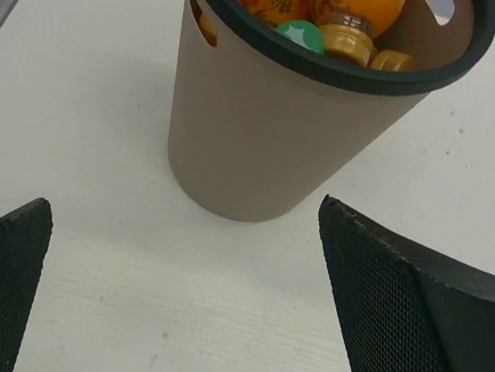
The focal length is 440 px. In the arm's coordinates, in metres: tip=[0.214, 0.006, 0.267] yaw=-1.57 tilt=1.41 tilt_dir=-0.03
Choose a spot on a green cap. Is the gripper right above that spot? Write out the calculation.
Green cap: at (297, 34)
Where the gripper would land: (139, 351)
Offset right in the image ≈ 0.062 m
Offset up in the image ≈ 0.121 m
Image right, in the arm's axes = (cos(yaw), sin(yaw)) = (cos(-1.57), sin(-1.57)) = (0.001, -1.000)
Image up, in the arm's axes = (-sin(yaw), cos(yaw)) = (1.000, 0.001)
Move = offset right × image right + offset up × image up = 0.062 × (0.001, -1.000) + 0.121 × (1.000, 0.001) = (0.121, -0.062) m
New position = tip + move = (0.214, 0.006) + (0.121, -0.062) = (0.335, -0.056) m
Length of the move = √(0.121² + (-0.062)²) = 0.136 m
Lined up (within 0.02 m)? 0.136 ≥ 0.02, so no
